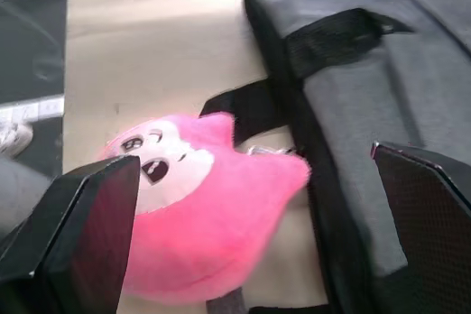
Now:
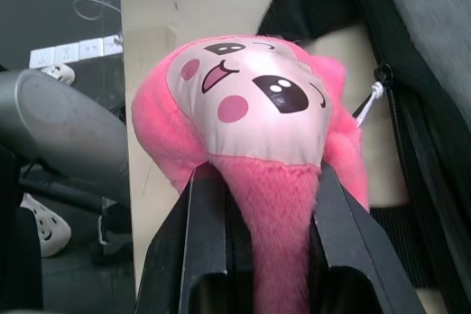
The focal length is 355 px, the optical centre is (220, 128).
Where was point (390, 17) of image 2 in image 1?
[311, 122]
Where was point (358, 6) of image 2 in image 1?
[284, 109]
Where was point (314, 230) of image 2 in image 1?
on the gripper
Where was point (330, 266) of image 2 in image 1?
on the gripper
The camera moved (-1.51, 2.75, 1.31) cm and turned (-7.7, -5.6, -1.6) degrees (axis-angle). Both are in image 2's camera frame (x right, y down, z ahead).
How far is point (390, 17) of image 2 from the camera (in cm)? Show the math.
In image 1: (311, 122)
Lens distortion: small
Corrected for the turn = (311, 122) rotated by (7.7, 5.6, 1.6) degrees = (351, 76)
Shift in y = 76 - 17 = 59 px
Pixels from centre = 76 - 128 = -52 px
Depth = (focal length * move down - pixels from centre * move ahead) / shift = (355 * 2.75 - (-52) * 1.31) / 59 = (976.25 - (-68.12)) / 59 = 1044.37 / 59 = 17.7 cm
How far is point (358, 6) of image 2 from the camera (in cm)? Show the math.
In image 1: (284, 109)
Lens distortion: small
Corrected for the turn = (284, 109) rotated by (7.7, 5.6, 1.6) degrees = (323, 62)
Shift in y = 62 - 6 = 56 px
Pixels from centre = 62 - 128 = -66 px
Depth = (focal length * move down - pixels from centre * move ahead) / shift = (355 * 2.75 - (-66) * 1.31) / 56 = (976.25 - (-86.46)) / 56 = 1062.71 / 56 = 19.0 cm
